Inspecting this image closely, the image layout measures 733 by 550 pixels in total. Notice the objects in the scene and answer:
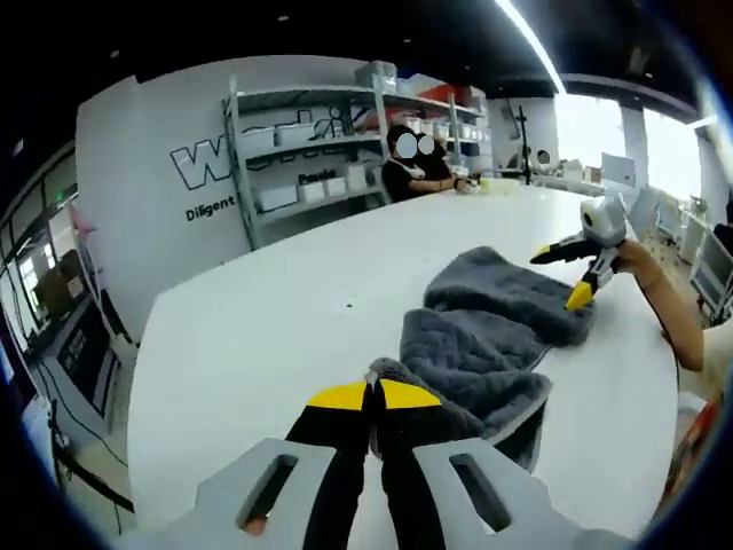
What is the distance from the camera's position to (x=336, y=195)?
7.869 ft

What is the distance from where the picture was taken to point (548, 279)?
36.1cm

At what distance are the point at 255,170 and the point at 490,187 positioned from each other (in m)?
2.191

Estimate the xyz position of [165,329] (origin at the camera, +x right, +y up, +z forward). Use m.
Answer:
(-0.518, -0.138, 0.438)

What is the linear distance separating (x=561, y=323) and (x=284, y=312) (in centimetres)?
47.7

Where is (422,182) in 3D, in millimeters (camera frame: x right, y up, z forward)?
(336, 603, 1488)

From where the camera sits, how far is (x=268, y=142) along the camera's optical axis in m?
1.893

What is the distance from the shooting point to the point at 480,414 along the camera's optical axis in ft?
0.632

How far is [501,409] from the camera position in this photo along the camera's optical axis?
0.612 ft

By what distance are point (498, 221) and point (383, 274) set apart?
1.758ft

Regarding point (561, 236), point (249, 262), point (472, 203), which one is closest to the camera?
point (561, 236)

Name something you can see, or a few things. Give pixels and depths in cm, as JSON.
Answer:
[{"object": "grey quilted towel", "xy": [493, 332], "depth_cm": 29.1}, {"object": "white table", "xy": [286, 309], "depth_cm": 45.8}]

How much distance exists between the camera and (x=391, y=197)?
1657 mm

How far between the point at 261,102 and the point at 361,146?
4.693 ft

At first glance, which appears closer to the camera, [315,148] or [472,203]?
[472,203]

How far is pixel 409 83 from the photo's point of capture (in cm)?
239.8

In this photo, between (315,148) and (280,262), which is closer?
(280,262)

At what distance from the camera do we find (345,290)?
494 mm
